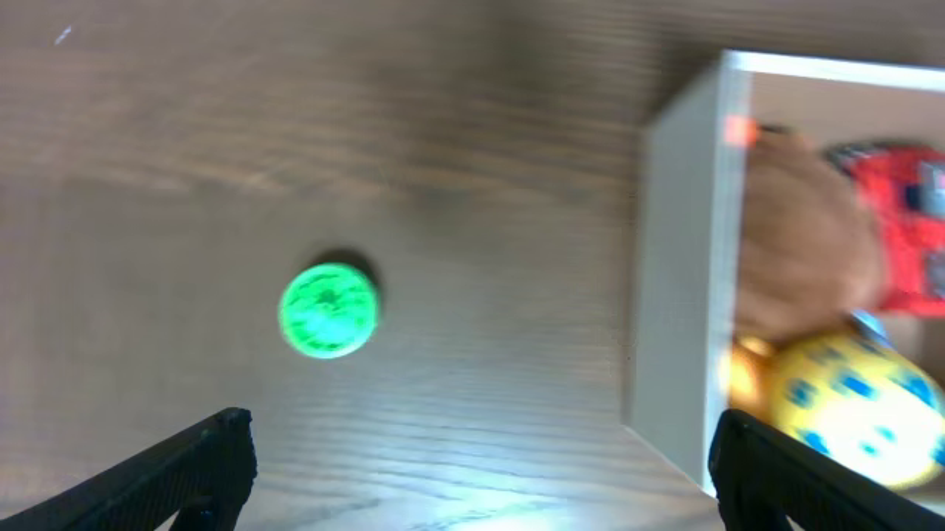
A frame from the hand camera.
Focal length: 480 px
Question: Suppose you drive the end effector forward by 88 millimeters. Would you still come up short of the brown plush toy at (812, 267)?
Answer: yes

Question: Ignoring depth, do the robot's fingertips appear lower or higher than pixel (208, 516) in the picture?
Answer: In the picture, the robot's fingertips appear higher than pixel (208, 516).

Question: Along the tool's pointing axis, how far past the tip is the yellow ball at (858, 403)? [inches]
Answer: About 3.2 inches along the axis.

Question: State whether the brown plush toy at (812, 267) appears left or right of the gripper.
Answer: Right.

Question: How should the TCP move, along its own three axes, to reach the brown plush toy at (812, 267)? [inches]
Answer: The gripper should go 5.9 inches to the right, 0.8 inches down and 4.7 inches forward.

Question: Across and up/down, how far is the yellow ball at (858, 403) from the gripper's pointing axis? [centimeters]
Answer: The sideways and vertical offset from the gripper's axis to the yellow ball at (858, 403) is 15.9 centimeters to the right and 6.5 centimeters down.

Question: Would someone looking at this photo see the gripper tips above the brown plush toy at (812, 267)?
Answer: No.

